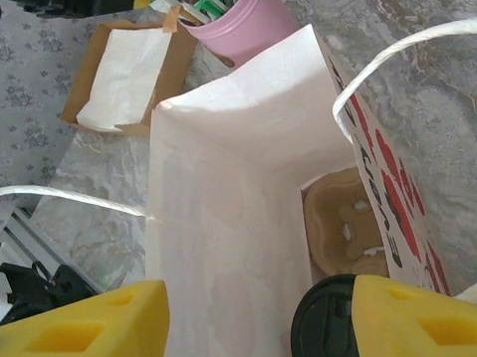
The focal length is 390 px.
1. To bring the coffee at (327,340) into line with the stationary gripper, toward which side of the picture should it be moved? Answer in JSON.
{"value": "left"}
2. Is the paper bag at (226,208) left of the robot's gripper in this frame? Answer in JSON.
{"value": true}
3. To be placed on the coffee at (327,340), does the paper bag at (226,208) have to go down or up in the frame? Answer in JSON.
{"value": "down"}
